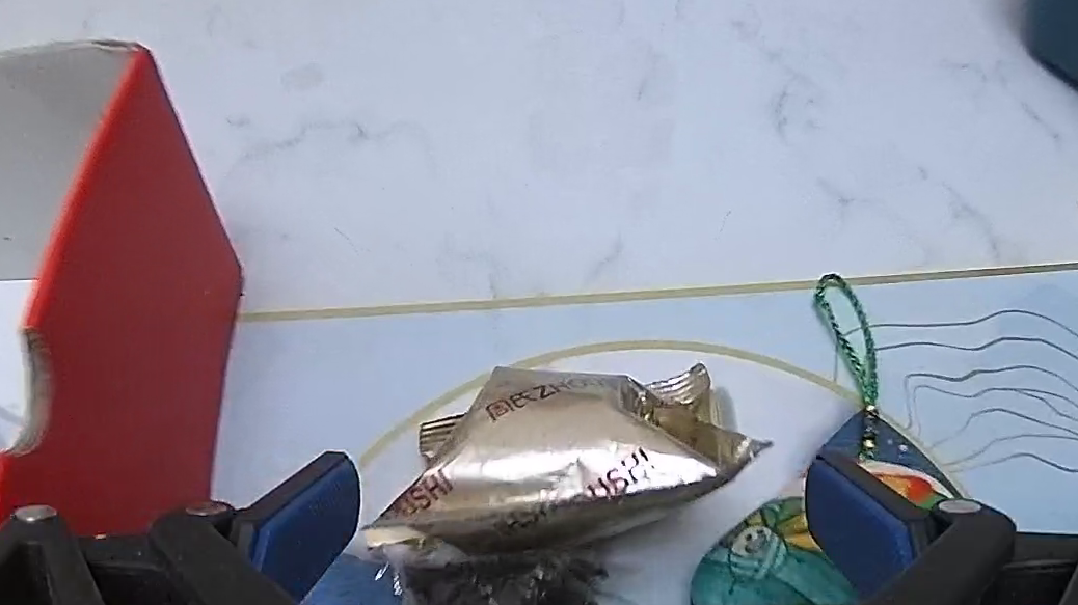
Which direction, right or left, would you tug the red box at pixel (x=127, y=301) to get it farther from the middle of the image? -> Left.
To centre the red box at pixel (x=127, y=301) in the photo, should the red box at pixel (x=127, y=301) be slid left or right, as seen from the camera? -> Right.
